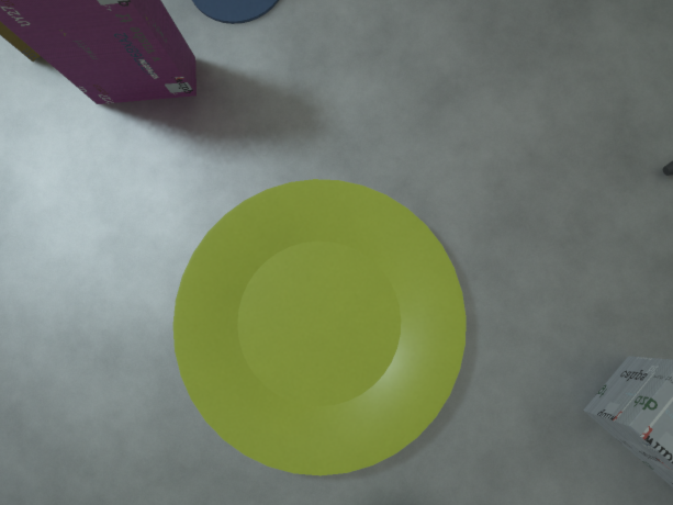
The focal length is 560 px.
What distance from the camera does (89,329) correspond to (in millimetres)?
452

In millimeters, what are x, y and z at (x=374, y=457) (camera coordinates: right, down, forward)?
(28, 151, 412)

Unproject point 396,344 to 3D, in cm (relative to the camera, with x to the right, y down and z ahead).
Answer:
(4.7, 7.2, 43.4)

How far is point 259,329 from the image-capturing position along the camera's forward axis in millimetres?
441

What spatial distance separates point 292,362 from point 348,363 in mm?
44

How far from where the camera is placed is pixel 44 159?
476 millimetres

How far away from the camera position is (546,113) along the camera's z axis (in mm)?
460

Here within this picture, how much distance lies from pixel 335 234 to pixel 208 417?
0.172 metres

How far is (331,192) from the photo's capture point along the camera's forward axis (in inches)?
17.49

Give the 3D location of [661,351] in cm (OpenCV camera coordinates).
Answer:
(24.8, 7.6, 42.8)

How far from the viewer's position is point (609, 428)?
1.325ft

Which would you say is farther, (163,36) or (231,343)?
(231,343)

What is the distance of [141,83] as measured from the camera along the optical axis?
44.9 centimetres

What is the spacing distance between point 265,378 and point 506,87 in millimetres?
309

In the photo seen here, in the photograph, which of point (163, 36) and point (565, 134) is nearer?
point (163, 36)

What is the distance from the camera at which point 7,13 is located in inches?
13.59

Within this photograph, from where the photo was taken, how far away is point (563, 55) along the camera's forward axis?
0.467 meters

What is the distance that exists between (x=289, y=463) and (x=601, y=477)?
0.763ft

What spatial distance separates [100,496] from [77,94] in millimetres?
334

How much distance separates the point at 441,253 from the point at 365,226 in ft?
0.208
